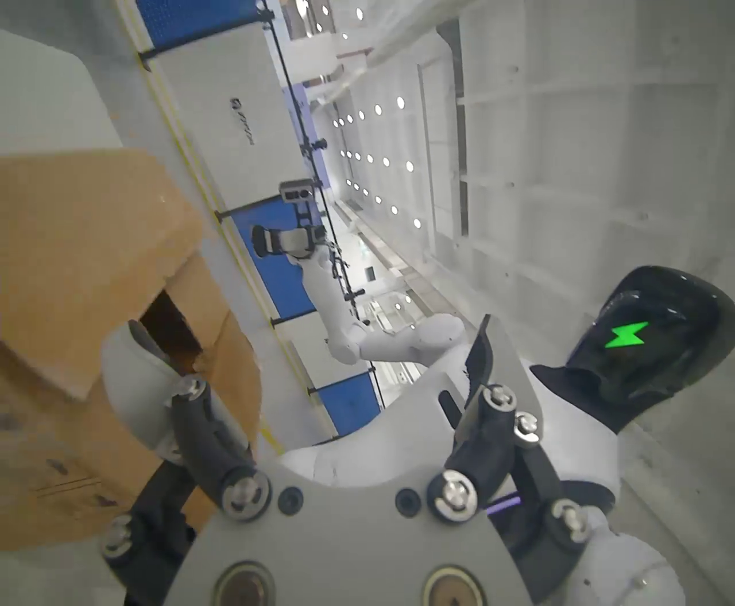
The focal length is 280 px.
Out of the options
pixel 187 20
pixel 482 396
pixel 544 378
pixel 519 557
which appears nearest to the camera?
pixel 519 557

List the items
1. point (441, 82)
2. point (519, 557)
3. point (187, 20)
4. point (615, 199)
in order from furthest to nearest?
1. point (441, 82)
2. point (615, 199)
3. point (187, 20)
4. point (519, 557)

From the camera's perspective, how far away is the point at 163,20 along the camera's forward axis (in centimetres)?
194.0

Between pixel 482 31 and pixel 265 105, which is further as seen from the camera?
pixel 482 31

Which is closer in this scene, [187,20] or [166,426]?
[166,426]

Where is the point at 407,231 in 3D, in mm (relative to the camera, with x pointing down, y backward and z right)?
(-2039, -7338, 1517)

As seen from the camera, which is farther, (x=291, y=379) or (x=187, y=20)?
(x=291, y=379)

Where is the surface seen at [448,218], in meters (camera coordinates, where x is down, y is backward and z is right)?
(-1.972, -6.018, 2.149)

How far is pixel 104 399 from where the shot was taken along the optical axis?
0.160 meters

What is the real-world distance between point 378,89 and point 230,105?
202.60 inches

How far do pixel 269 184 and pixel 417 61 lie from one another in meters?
4.515

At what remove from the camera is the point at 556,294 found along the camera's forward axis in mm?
4437

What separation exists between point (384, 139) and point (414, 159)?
1.006 metres

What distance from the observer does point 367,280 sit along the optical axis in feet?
22.406

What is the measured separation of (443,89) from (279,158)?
4.051 m

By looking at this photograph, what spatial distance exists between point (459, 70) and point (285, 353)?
17.769ft

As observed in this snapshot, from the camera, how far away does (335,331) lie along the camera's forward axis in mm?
756

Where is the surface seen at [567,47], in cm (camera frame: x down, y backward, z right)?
(-315.4, -298.1, 261.3)

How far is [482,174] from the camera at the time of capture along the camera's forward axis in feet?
15.914

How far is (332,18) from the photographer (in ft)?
15.589

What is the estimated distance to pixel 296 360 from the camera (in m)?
3.874

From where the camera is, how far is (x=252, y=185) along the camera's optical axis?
9.010 feet

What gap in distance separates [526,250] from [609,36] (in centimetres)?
292.2
